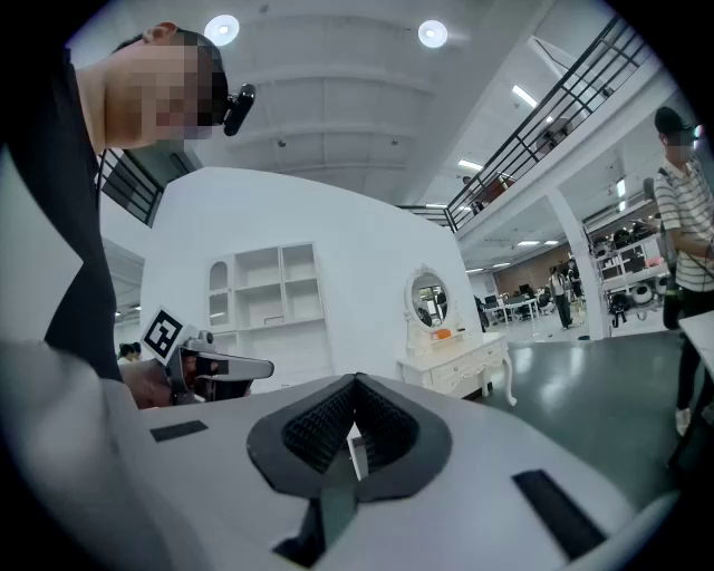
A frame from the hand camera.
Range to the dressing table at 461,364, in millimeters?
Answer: 1098 mm or so.
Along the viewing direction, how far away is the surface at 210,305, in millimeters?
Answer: 1086 mm.
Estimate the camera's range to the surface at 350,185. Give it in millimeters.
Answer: 4856 mm from the camera.
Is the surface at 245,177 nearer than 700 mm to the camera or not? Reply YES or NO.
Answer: NO
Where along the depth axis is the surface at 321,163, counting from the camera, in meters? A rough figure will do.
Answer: It's roughly 3.98 m from the lens.
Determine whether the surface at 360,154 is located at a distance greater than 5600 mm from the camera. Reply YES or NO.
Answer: NO
